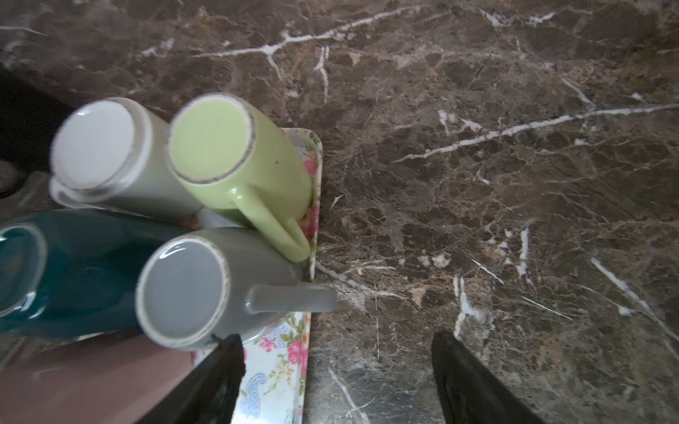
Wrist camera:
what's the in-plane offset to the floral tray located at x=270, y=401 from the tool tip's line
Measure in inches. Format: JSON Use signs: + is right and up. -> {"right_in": -2.3, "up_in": -5.4}
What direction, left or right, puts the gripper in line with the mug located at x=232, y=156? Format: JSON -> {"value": "left"}
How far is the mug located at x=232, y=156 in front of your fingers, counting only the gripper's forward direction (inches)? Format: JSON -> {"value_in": 2.9}
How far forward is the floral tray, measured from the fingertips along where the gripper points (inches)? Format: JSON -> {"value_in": 2.0}
